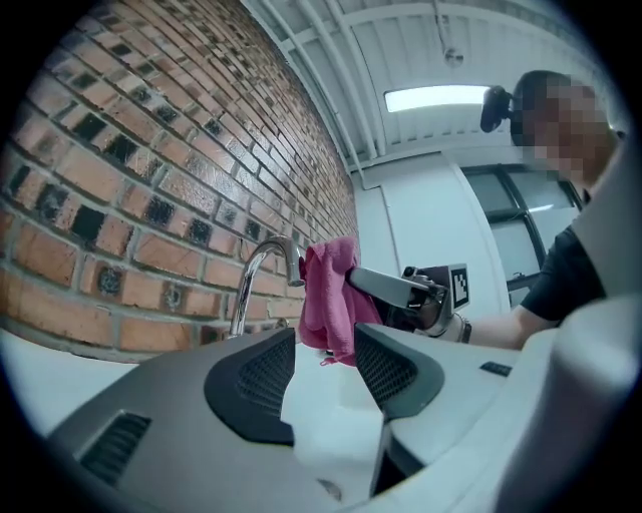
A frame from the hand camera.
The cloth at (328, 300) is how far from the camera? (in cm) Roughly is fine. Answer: Close to 15cm.
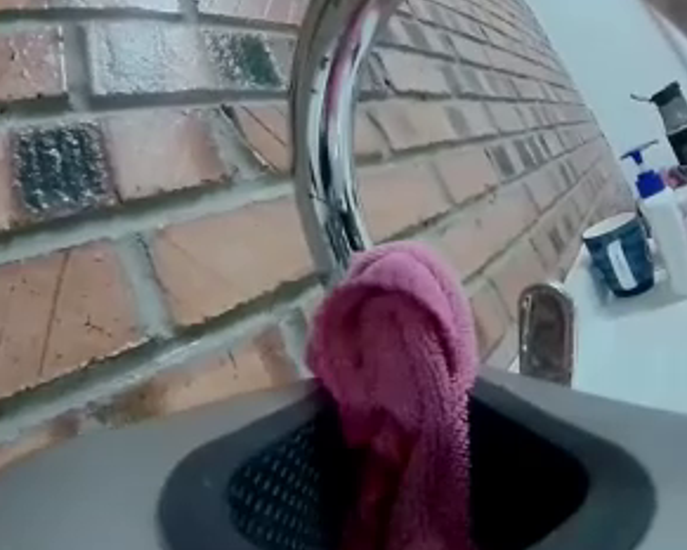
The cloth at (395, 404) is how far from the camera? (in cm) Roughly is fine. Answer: Close to 9cm.
